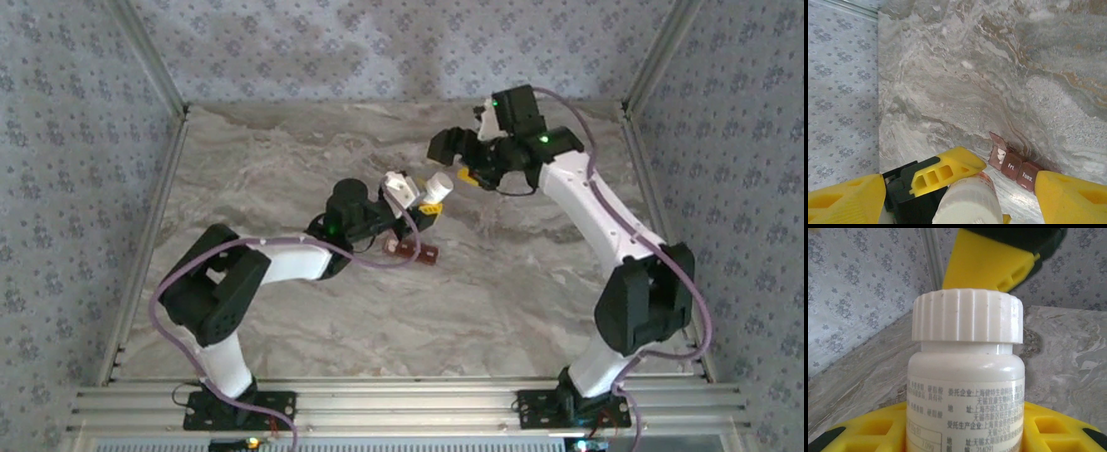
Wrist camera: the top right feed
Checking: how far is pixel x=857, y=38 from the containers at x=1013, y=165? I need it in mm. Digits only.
707
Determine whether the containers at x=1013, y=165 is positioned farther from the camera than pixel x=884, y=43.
Nope
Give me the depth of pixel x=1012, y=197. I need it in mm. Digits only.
316
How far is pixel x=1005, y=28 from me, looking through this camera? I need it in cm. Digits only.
31.6
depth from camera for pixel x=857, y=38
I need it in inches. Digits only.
26.7
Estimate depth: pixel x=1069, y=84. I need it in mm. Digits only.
251
